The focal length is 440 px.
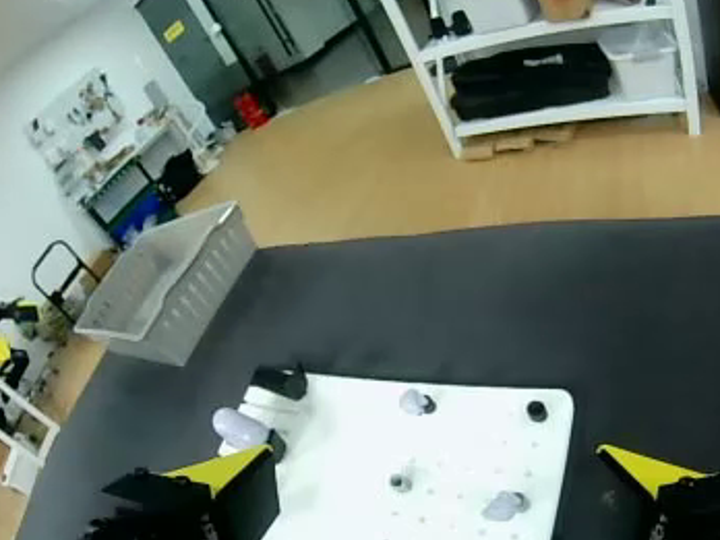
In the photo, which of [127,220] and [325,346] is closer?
[325,346]

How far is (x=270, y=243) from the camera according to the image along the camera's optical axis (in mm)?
2407

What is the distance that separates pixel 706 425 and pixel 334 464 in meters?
0.260

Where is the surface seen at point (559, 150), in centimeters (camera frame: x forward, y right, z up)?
(175.2, 86.1, 55.1)

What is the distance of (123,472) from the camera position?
44.9cm

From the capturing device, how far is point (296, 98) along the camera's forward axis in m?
4.435

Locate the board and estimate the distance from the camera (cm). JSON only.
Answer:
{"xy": [433, 534], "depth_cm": 23.0}

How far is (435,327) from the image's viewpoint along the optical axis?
0.360m

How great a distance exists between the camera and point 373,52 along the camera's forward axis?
12.258 feet

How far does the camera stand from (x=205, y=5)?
12.542ft

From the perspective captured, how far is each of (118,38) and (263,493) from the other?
5295 mm

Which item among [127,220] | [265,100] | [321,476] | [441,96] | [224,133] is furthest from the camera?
[224,133]

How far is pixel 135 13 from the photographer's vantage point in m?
3.940

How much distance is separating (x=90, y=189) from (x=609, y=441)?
4302 mm

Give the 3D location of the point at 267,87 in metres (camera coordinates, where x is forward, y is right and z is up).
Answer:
(4.433, -1.067, 1.967)

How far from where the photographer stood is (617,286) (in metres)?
0.290

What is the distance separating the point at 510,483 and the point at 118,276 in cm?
76.5
